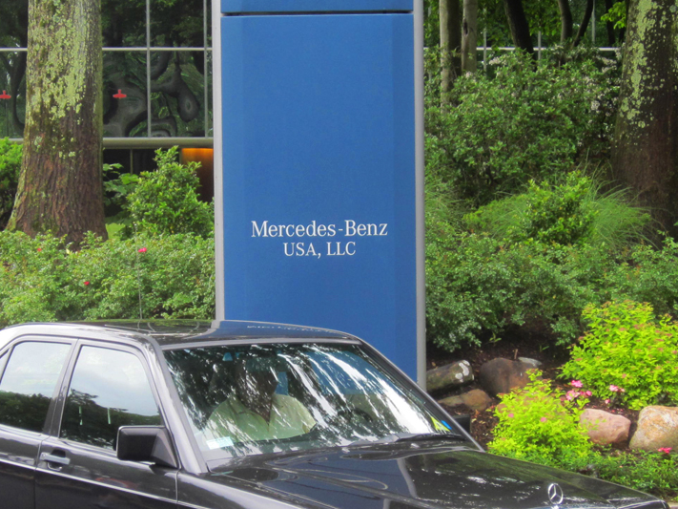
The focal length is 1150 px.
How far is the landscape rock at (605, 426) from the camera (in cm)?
875.0
